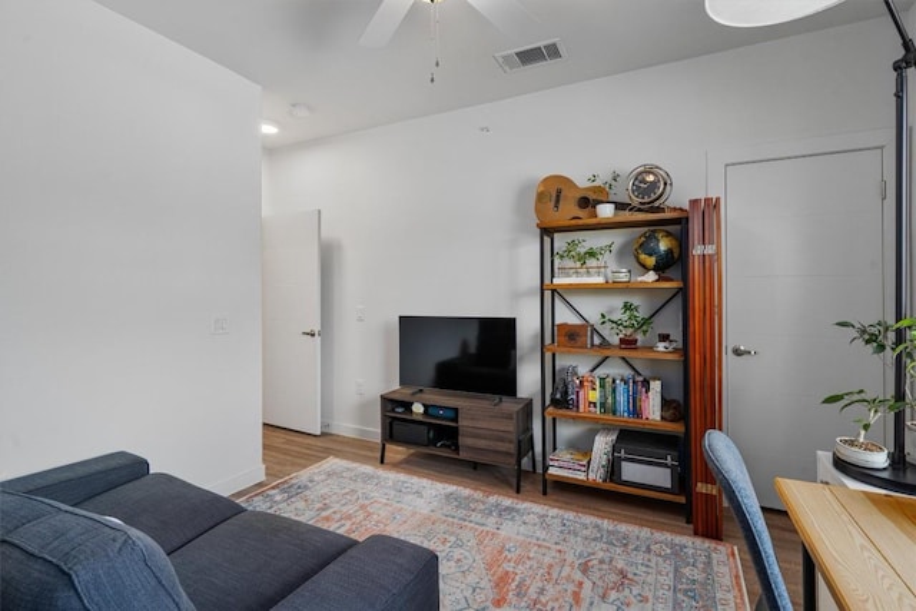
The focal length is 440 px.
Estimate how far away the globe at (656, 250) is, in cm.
266.7
